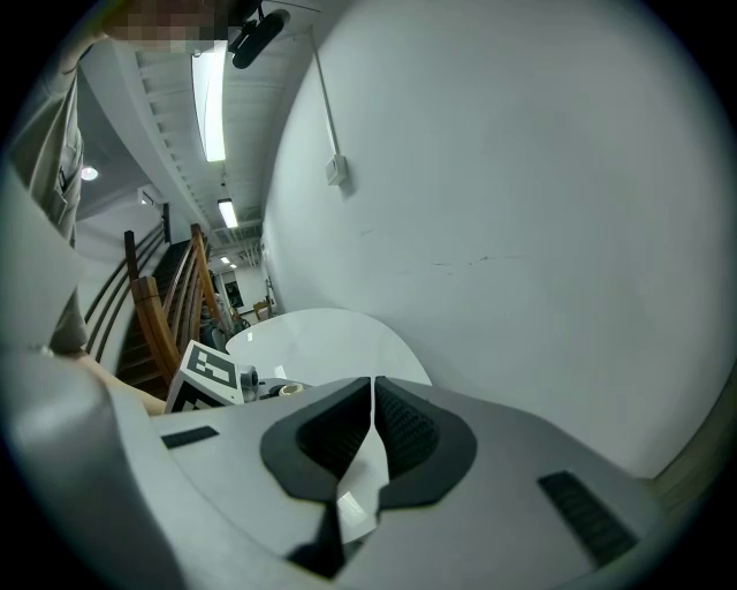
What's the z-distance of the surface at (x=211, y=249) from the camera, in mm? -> 3532 mm
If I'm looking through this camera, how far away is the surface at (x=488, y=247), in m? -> 0.290 m
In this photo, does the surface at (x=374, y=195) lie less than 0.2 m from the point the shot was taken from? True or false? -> false
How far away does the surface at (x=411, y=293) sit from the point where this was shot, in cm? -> 49.3 cm
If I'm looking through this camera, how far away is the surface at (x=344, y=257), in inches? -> 29.5 in
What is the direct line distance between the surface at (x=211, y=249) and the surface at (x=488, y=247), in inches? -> 218.4 in
